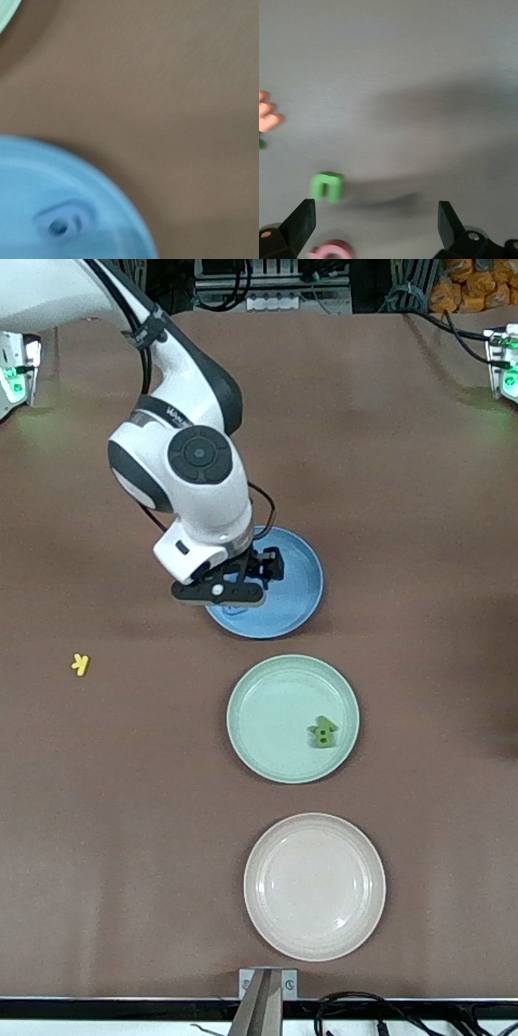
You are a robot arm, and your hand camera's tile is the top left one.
The surface at (25, 138) sits 20.5cm from the camera.
The vector from the surface at (186, 231) to the surface at (42, 51) has a length of 15.0cm.
The distance from the surface at (96, 8) to the surface at (185, 139) is 9.8cm.
Looking through the camera, the surface at (42, 51) is about 20.1cm away.
